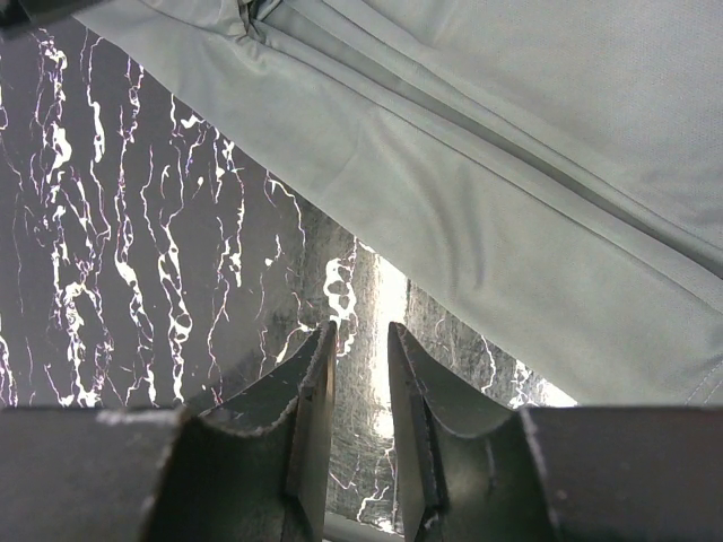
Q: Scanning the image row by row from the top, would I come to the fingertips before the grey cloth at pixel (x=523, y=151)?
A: No
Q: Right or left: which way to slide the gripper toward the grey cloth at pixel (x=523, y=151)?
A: Right
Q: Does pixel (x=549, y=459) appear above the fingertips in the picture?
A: No
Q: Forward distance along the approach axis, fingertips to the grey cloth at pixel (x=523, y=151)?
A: Roughly 14.3 cm
